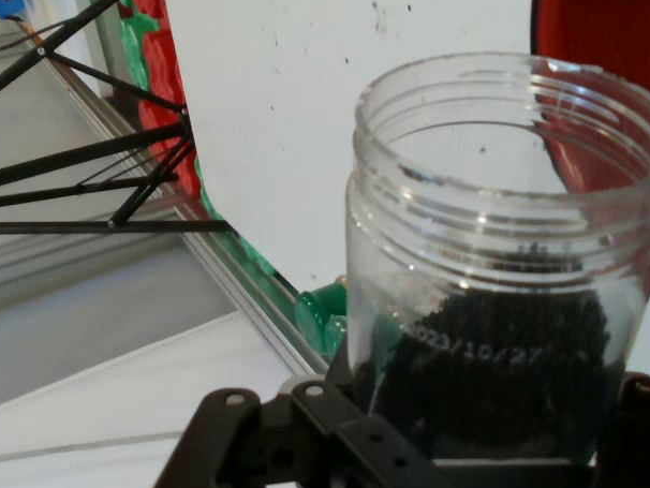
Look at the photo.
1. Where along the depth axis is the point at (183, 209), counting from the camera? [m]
1.099 meters.
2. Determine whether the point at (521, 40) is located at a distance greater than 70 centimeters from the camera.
No.
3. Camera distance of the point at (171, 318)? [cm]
95.5 centimeters.
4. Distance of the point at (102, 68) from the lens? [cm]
121.6 centimeters.
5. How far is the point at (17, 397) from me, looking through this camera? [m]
0.836 meters.
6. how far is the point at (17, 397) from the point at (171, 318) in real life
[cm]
22.2 centimeters.
